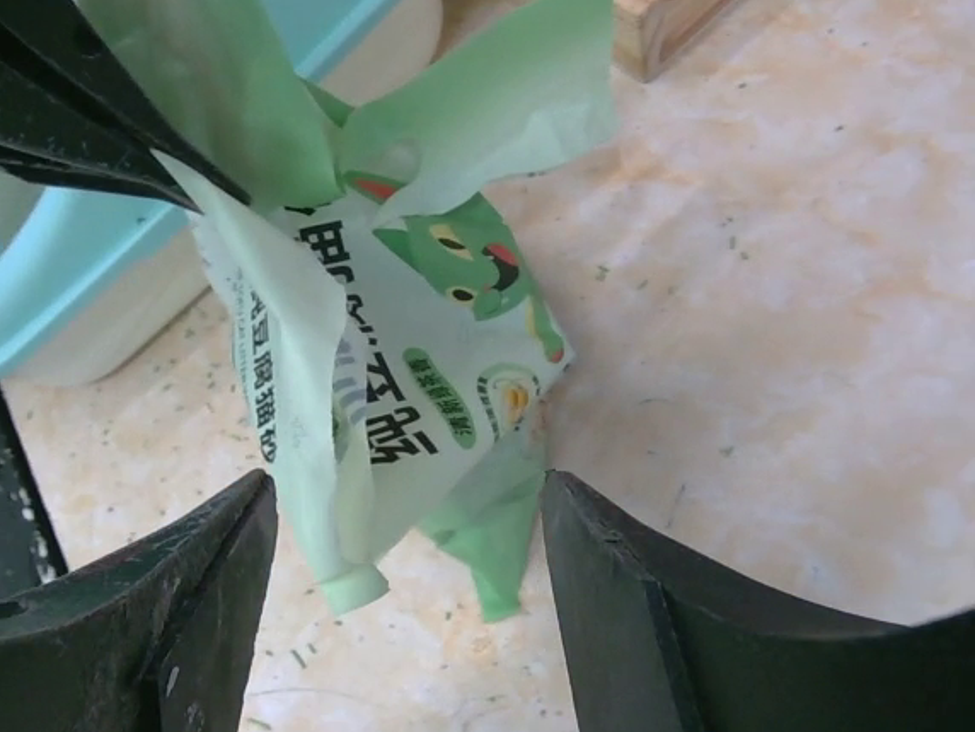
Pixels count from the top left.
The separation between the fingertips and the pale green litter bag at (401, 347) measures 11.5 centimetres.
I need to move sideways to line up with the litter box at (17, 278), and the move is 24.1 centimetres left.
From the viewpoint of this photo, the litter box is 39.5 centimetres away.
